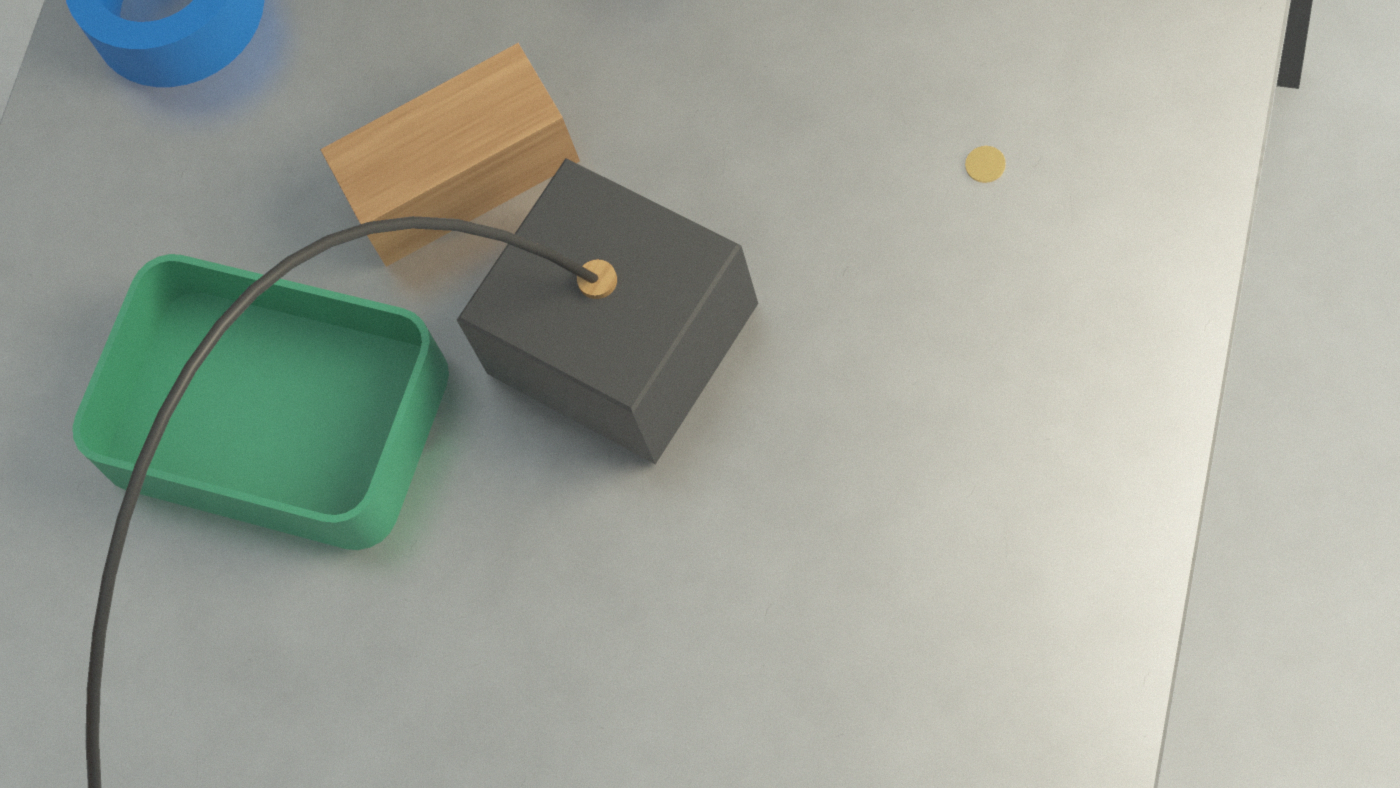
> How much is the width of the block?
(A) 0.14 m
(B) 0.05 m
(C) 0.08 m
(C) 0.08 m
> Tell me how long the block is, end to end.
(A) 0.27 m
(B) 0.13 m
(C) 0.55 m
(B) 0.13 m
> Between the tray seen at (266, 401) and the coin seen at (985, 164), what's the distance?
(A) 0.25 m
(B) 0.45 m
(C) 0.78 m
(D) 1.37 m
(B) 0.45 m
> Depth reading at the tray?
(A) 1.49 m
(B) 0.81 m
(A) 1.49 m
